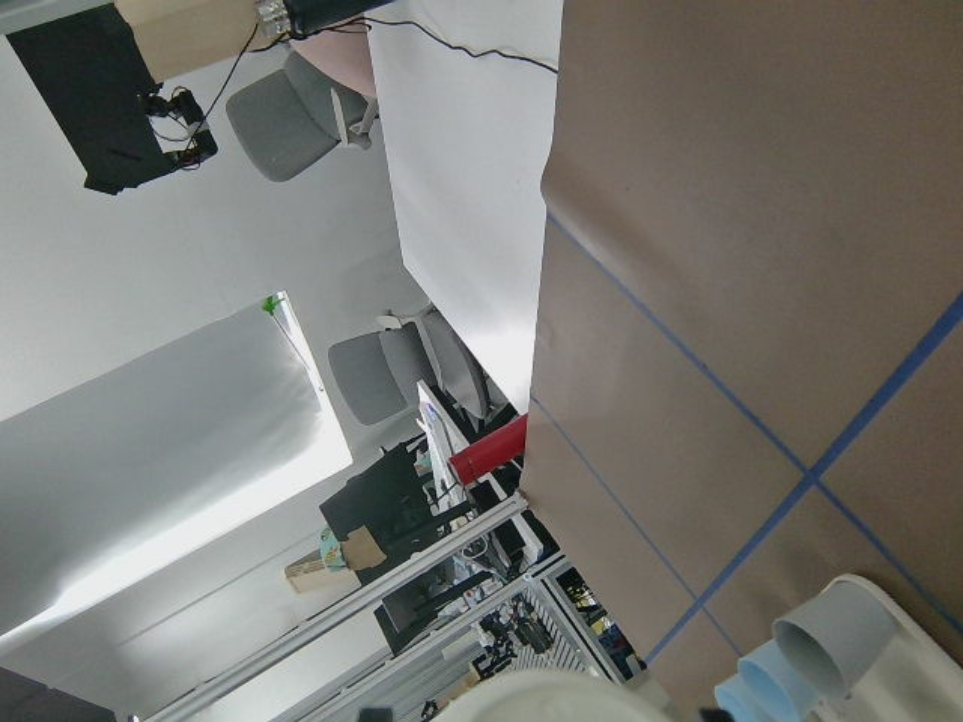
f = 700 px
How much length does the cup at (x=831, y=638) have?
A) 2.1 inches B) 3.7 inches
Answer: B)
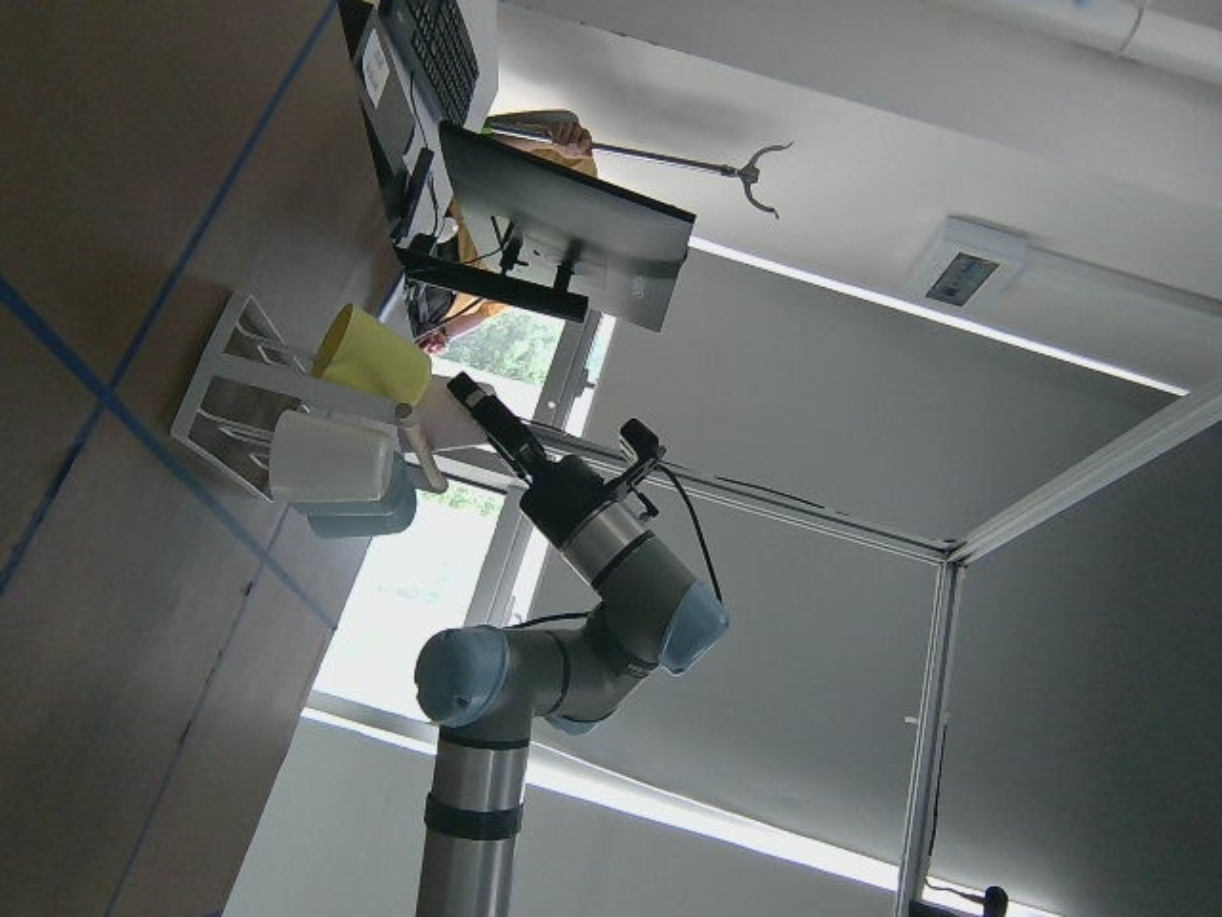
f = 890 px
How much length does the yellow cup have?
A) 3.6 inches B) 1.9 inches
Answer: A)
